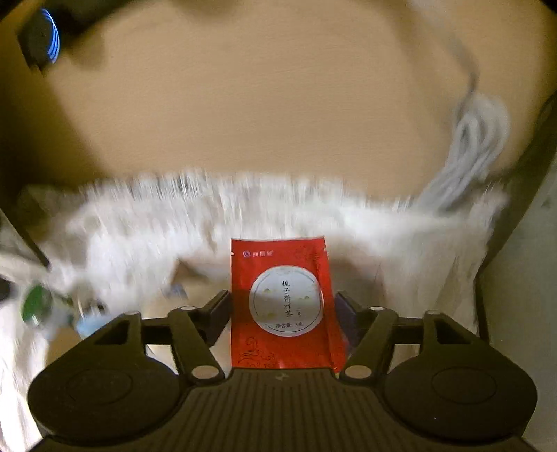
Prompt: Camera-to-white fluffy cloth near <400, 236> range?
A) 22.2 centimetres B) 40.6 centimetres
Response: A) 22.2 centimetres

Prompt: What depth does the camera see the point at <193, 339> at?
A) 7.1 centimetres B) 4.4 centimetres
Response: A) 7.1 centimetres

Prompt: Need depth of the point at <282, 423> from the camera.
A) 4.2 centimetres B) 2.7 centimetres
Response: A) 4.2 centimetres

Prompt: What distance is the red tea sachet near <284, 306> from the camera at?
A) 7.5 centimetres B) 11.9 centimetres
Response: B) 11.9 centimetres

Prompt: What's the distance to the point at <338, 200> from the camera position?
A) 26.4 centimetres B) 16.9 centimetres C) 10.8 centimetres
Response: A) 26.4 centimetres

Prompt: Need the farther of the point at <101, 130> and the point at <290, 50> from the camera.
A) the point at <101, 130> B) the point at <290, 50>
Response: A) the point at <101, 130>

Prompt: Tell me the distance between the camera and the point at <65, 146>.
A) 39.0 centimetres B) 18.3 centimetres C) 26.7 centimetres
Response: C) 26.7 centimetres

